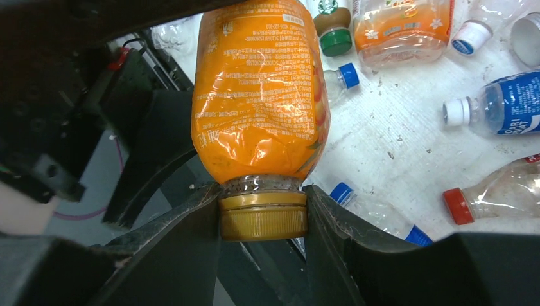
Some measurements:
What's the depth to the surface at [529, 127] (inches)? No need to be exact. 11
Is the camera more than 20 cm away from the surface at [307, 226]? Nope
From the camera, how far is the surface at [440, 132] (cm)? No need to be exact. 35
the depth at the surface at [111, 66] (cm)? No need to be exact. 16
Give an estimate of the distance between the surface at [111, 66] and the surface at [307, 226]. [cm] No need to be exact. 14
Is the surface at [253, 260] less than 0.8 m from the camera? Yep
